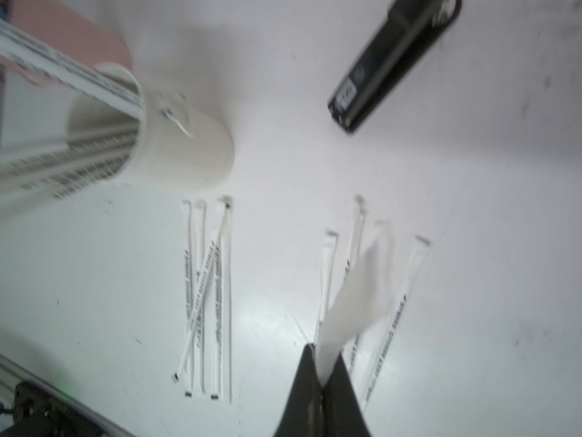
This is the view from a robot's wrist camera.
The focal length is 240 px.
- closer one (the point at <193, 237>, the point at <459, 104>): the point at <459, 104>
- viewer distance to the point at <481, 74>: 207 mm
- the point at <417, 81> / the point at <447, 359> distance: 254 mm
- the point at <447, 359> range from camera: 221 mm
